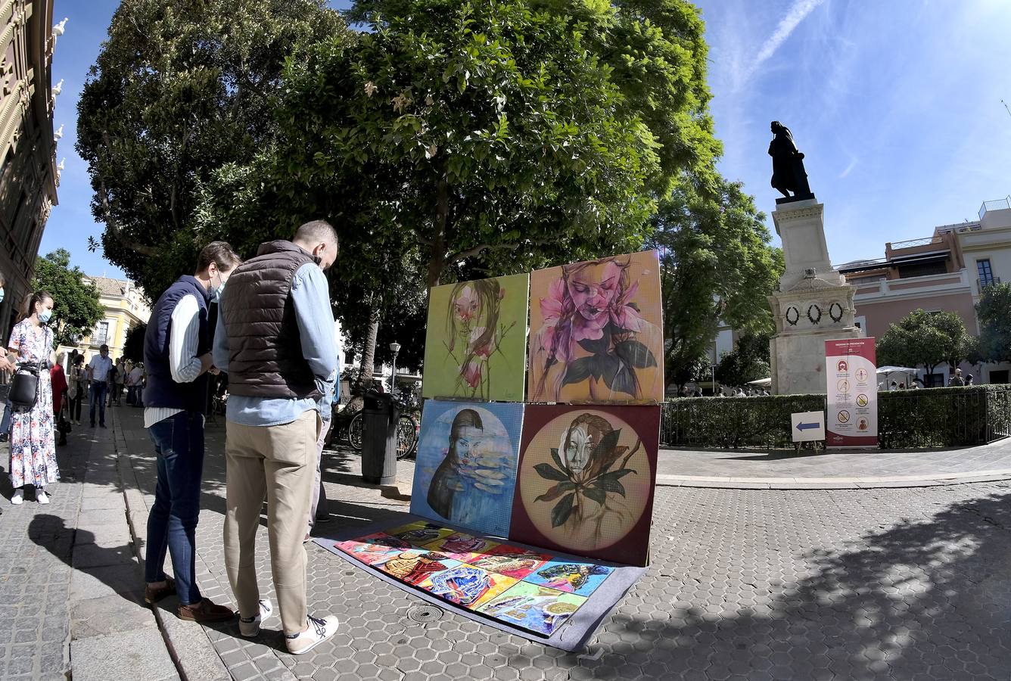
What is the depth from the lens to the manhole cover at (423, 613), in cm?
312.7
